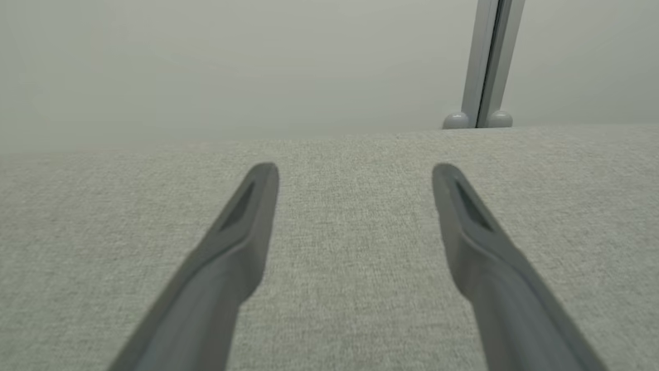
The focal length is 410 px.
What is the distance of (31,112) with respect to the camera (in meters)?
0.59

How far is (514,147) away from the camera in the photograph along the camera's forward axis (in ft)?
0.93

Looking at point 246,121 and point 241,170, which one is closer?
point 241,170

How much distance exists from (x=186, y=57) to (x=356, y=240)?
0.45m

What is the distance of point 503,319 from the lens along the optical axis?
0.07 meters

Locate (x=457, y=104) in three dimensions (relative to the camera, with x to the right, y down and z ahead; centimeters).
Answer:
(19.5, -12.2, 59.2)

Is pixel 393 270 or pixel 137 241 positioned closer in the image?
pixel 393 270

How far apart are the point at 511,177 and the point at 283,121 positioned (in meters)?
0.41

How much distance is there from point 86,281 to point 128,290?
0.02m

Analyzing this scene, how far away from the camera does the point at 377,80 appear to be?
1.864ft

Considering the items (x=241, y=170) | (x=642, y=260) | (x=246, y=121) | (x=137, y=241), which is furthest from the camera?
(x=246, y=121)

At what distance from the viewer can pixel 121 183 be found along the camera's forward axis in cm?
26.6

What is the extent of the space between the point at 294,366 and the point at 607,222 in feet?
0.56

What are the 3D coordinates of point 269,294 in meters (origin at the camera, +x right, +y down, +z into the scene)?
(-0.025, 0.046, 0.180)

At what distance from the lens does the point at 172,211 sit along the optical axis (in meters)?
0.23

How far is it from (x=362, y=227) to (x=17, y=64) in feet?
1.91

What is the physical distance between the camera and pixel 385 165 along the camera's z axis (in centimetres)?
26.6

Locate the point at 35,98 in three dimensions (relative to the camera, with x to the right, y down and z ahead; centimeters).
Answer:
(-40.8, -12.2, 58.3)

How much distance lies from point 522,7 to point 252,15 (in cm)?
36.3

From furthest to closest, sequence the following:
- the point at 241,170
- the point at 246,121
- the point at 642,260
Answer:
1. the point at 246,121
2. the point at 241,170
3. the point at 642,260

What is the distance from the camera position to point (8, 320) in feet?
0.58

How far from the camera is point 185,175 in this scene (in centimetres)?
27.2

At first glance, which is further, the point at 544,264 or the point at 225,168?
the point at 225,168
